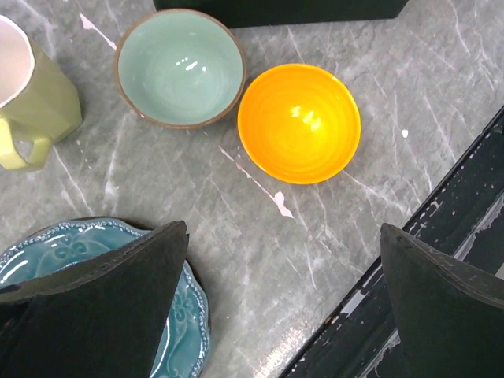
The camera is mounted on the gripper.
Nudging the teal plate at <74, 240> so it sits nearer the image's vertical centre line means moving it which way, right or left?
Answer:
right
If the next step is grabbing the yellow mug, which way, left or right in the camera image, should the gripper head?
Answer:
left
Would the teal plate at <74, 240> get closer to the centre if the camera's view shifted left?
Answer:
yes
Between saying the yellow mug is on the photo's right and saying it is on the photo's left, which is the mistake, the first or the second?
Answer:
the first
